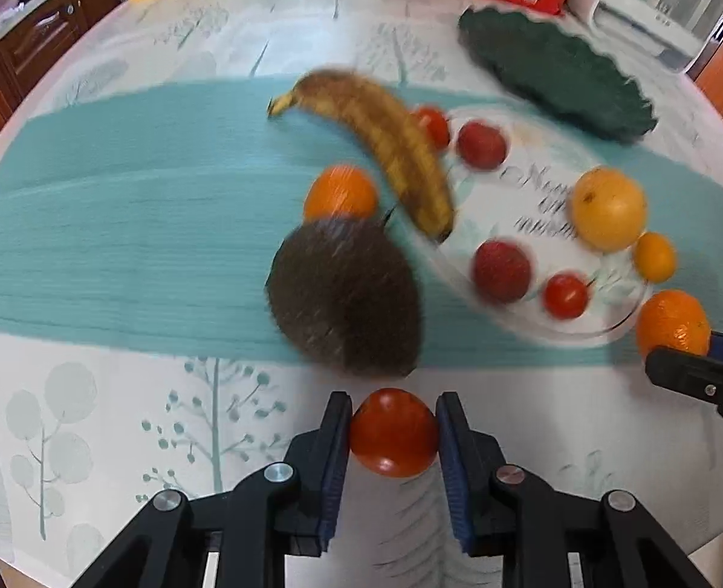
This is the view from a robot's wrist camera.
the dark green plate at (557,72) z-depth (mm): 308
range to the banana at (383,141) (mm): 189
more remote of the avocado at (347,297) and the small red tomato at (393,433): avocado
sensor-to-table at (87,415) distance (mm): 147
